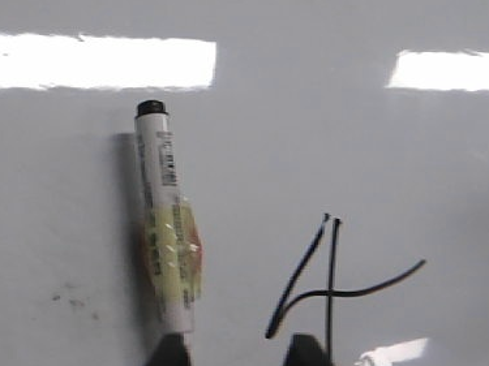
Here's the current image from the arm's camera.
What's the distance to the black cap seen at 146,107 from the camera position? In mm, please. 293 millimetres
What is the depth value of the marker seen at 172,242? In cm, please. 28.0 centimetres
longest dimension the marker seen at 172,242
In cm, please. 10.5 centimetres
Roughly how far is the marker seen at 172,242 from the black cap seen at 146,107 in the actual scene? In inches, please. 2.5 inches
